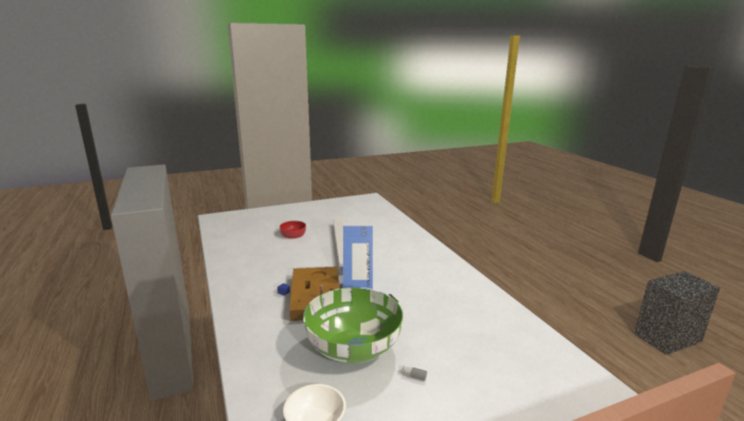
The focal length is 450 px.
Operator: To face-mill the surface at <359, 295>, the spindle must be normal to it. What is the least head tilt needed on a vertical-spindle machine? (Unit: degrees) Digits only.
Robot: 82
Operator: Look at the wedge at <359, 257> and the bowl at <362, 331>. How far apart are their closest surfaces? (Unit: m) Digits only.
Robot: 0.086
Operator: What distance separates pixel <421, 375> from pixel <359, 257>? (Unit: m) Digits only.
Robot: 0.297
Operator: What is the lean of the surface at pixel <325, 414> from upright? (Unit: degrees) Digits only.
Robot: 88
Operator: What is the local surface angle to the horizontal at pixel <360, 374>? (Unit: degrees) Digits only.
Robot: 0
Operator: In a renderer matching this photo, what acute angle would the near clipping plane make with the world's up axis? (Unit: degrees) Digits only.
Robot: 21
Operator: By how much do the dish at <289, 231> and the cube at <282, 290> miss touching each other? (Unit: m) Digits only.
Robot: 0.250
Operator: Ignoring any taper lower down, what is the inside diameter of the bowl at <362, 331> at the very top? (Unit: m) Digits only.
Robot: 0.162
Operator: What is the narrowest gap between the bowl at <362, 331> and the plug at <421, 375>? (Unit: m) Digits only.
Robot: 0.033
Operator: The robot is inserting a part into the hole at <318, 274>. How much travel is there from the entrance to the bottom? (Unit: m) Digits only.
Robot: 0.005
